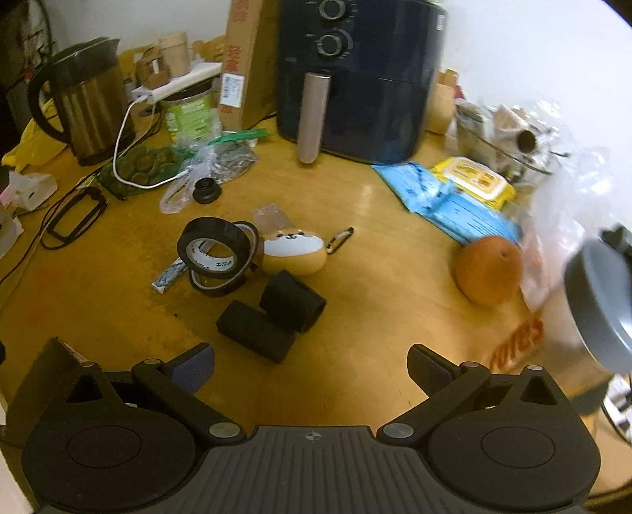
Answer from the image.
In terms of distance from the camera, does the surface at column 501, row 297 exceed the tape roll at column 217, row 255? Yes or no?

no

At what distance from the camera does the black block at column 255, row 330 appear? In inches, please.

10.2

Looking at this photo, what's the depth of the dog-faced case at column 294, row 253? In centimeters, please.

28.2

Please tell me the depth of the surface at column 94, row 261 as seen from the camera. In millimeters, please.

315

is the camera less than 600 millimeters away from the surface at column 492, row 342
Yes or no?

yes

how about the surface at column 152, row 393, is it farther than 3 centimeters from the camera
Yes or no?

yes

